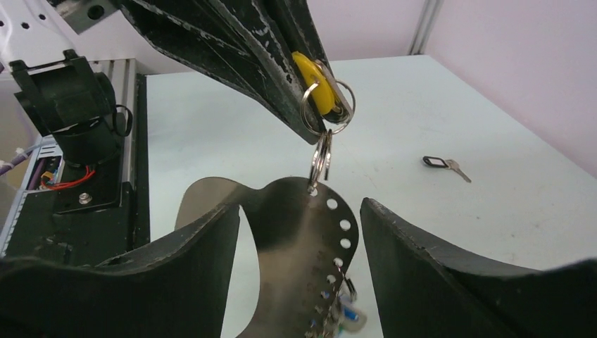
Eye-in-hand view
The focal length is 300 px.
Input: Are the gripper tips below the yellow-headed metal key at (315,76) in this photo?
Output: Yes.
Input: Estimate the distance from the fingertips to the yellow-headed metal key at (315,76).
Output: About 7.4 cm.
